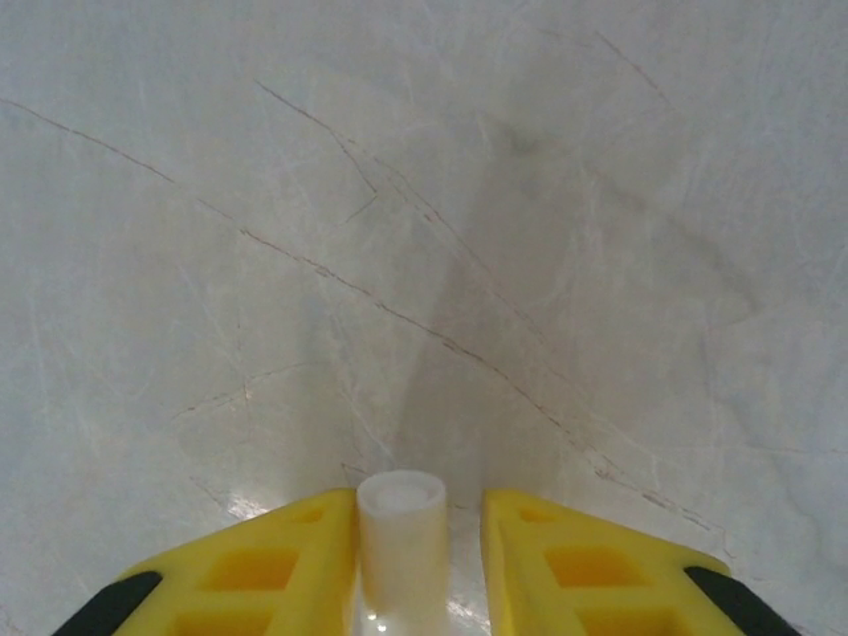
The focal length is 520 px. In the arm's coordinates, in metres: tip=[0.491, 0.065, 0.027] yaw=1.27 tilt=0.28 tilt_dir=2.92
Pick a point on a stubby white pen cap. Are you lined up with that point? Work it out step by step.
Stubby white pen cap: pixel (402, 530)
Where the gripper would land: (420, 516)
Offset right in the image ≈ -0.002 m
Offset up in the image ≈ 0.007 m, ignoring height (the point only appears below the landing spot because of the viewpoint)
Image right, in the arm's axes = (cos(yaw), sin(yaw)) = (cos(1.27), sin(1.27)) = (0.296, 0.955)
Image up, in the arm's axes = (-sin(yaw), cos(yaw)) = (-0.955, 0.296)
Move = offset right * image right + offset up * image up = -0.002 * (0.296, 0.955) + 0.007 * (-0.955, 0.296) = (-0.007, 0.000) m
New position = tip + move = (0.491, 0.065) + (-0.007, 0.000) = (0.484, 0.065) m
Length of the move = sqrt((-0.007)^2 + 0.000^2) = 0.007 m
Lined up (within 0.02 m)? 0.007 < 0.02, so yes
